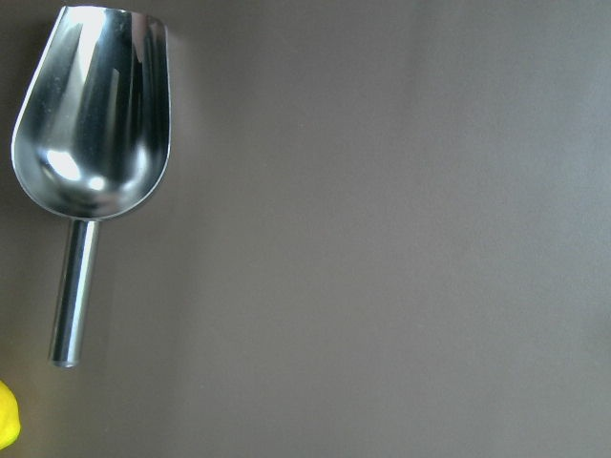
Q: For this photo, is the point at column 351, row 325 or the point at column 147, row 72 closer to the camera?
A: the point at column 147, row 72
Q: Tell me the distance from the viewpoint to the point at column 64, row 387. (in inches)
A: 13.5 in
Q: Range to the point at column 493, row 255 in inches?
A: 13.8 in
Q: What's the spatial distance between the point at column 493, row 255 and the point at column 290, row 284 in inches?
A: 6.4 in
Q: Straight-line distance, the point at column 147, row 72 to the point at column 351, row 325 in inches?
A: 9.4 in
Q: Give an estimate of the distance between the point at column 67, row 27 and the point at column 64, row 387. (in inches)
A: 10.4 in
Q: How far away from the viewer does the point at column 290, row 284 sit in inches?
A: 13.5 in
